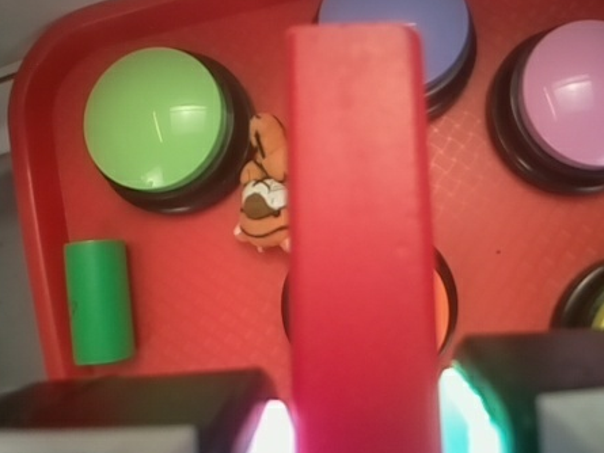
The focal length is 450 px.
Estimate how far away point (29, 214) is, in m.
0.234
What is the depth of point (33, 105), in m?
0.242
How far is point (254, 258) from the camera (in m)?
0.236
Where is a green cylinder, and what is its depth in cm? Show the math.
Position in the image: (98, 288)
Edge pixels: (93, 240), (105, 363)
Size in pixels = sqrt((105 - 93)^2 + (363 - 240)^2) = 124 px
Real size: about 6.2 cm
Depth = focal length * real size / size in pixels = 450 * 6.2 / 124 = 22.5 cm
